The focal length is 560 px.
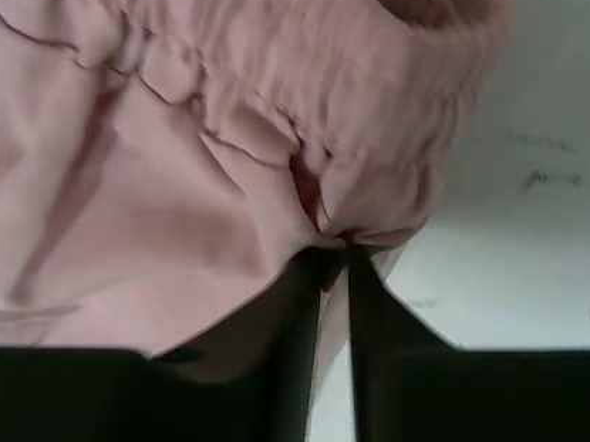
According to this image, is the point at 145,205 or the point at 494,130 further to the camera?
the point at 145,205

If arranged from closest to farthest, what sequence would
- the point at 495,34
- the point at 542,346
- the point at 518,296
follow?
the point at 495,34 < the point at 518,296 < the point at 542,346

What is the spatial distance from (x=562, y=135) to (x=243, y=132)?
7.5 centimetres

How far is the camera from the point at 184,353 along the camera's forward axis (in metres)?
0.081

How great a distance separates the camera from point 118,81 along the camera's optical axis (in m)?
0.149

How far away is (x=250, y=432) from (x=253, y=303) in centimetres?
4.5

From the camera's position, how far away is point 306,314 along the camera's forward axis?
11.6 cm

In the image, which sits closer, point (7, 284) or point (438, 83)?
point (438, 83)

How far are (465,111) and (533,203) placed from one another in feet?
0.119

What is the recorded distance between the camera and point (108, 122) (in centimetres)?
16.0

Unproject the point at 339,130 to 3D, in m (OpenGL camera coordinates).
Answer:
(0.010, 0.020, -0.123)

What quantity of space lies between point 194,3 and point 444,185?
7.6cm

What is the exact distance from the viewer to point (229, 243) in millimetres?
160

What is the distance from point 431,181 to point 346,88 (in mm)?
32

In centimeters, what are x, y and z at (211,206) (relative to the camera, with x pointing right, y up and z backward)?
(-2.3, 0.4, -15.8)

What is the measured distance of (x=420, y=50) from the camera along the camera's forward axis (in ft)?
0.346

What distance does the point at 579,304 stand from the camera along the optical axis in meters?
0.159

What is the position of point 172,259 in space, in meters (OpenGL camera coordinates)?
(-0.035, -0.011, -0.169)

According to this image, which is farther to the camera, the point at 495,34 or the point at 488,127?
the point at 488,127

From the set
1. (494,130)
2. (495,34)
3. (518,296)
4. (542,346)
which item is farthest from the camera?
(542,346)

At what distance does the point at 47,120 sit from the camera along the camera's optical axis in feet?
0.526

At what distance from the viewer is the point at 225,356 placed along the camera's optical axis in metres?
0.079

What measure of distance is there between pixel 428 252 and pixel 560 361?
0.135 m
